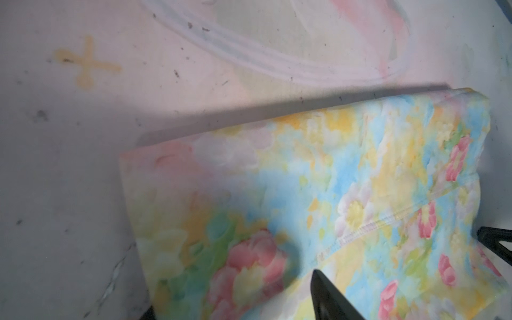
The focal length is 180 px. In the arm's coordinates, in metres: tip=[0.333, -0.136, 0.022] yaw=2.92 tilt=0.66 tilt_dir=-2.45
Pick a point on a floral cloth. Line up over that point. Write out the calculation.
Floral cloth: at (344, 190)
Spot straight below the gripper: (247, 277)
Offset right in the picture ≈ 0.068 m
Offset up in the picture ≈ 0.041 m
Picture right, in the arm's axes = (cos(yaw), sin(yaw)) = (cos(2.92), sin(2.92)) = (-0.976, 0.220)
Picture up, in the arm's axes = (-sin(yaw), cos(yaw)) = (-0.220, -0.976)
Move = offset right × picture right + offset up × picture up = 0.068 × (-0.976, 0.220) + 0.041 × (-0.220, -0.976) = (-0.075, -0.025) m
New position = tip + move = (0.333, -0.136) + (-0.075, -0.025) = (0.258, -0.161) m
Distance to move = √((-0.075)² + (-0.025)²) = 0.079 m
Lined up already (within 0.02 m)? 0.079 ≥ 0.02, so no
